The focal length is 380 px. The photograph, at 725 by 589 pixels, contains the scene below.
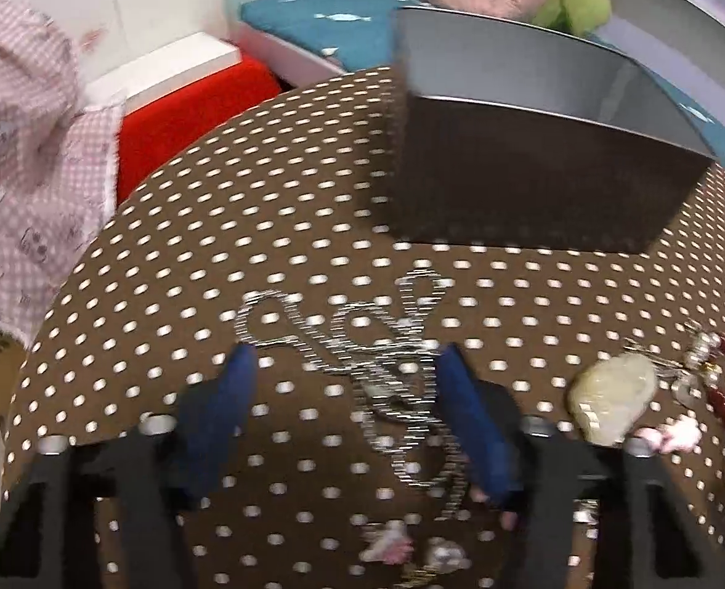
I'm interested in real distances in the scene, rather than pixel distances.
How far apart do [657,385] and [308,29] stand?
111.2 cm

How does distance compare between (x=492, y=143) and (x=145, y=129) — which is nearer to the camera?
(x=492, y=143)

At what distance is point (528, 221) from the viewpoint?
0.462 feet

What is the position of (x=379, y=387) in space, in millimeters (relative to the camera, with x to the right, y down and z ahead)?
(6, 31, 122)

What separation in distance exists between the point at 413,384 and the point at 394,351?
0.52 inches

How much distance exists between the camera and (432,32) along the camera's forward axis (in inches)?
5.91

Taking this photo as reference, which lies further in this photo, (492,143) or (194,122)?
(194,122)

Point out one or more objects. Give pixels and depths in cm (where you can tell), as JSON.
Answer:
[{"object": "brown polka-dot table", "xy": [223, 256], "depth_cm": 14.7}, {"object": "pale stone pendant", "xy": [615, 398], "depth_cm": 11.1}, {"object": "silver chain necklace", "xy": [377, 349]}, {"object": "open dark grey box", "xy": [531, 158], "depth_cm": 11.3}]

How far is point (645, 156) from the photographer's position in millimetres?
105

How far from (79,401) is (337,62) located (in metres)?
0.913

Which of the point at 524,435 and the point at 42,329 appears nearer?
the point at 524,435

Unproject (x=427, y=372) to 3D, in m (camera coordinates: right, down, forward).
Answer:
(0.022, 0.027, 0.125)

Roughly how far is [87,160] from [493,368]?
3.318ft

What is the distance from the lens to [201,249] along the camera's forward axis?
0.146 meters

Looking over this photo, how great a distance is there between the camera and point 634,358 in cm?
11.9

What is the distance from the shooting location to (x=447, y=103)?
0.321 feet

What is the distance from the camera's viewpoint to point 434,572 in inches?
3.60

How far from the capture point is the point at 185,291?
0.137 m
